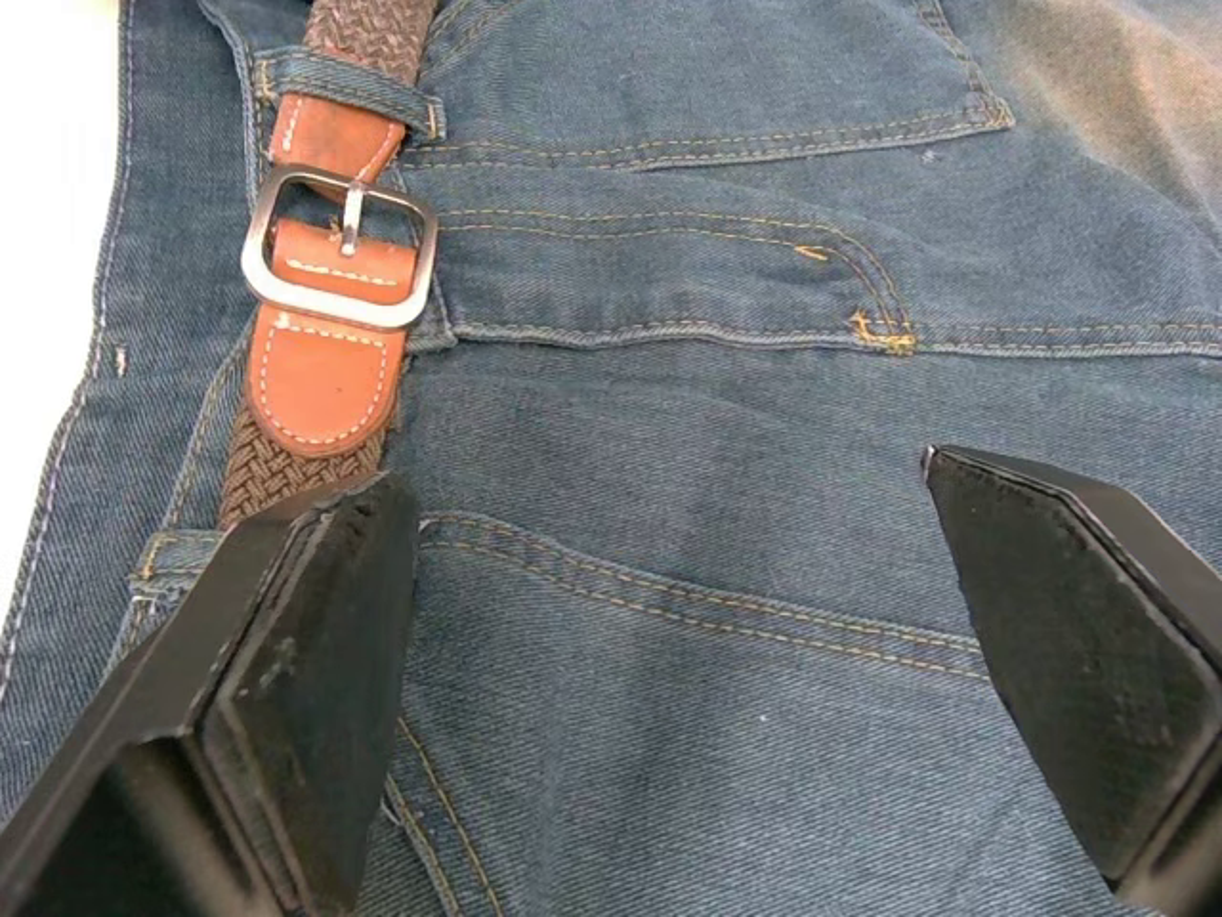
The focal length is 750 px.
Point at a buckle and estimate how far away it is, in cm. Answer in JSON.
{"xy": [298, 297], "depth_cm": 13.9}
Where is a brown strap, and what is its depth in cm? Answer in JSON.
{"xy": [319, 373], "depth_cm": 13.9}
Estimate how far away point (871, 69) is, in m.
0.258
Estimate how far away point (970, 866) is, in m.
0.148
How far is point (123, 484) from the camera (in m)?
0.138
